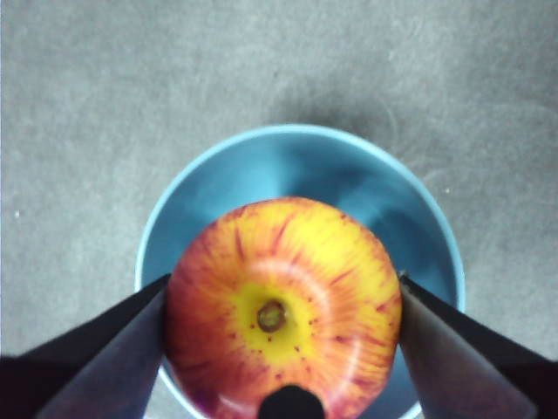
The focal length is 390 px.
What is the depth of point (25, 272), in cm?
22.8
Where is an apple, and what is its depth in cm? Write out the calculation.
Position in the image: (283, 297)
Edges: (166, 307), (400, 307)
Apparent size = 400 − 166 = 234 px
Physical size ≈ 6.5 cm
Depth = focal length × physical size ÷ apparent size = 390 × 6.5 ÷ 234 = 10.8 cm
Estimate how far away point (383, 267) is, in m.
0.107
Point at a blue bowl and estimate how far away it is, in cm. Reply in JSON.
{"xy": [320, 163], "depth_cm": 17.6}
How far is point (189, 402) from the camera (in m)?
0.103
